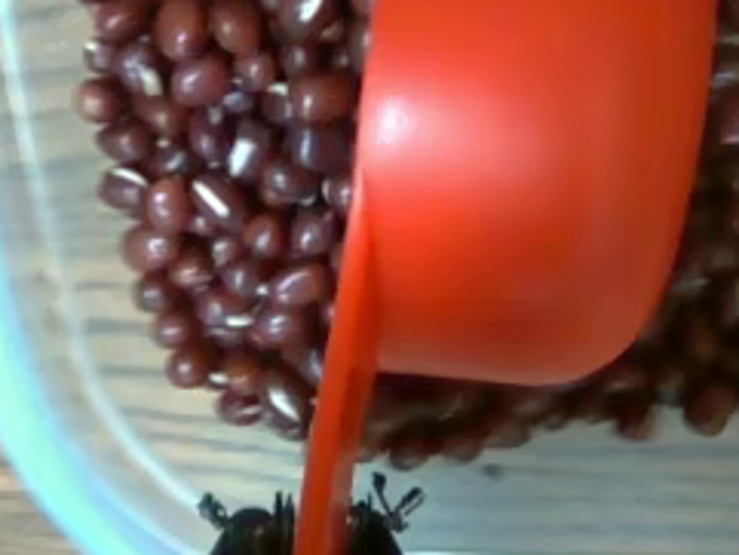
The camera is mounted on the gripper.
- Which of the spot at column 381, row 535 or the spot at column 535, row 470 is the shorter distance from the camera?
- the spot at column 381, row 535
- Is the spot at column 111, row 305 at less than 0.32 meters from the camera? Return a boolean.
- true
- distance from camera to the spot at column 553, row 124?
- about 0.087 meters
- In this picture, how far from the camera is the spot at column 139, row 501?
- about 0.199 meters
- What distance is the spot at column 4, row 234 from the camera at?
- about 0.185 meters
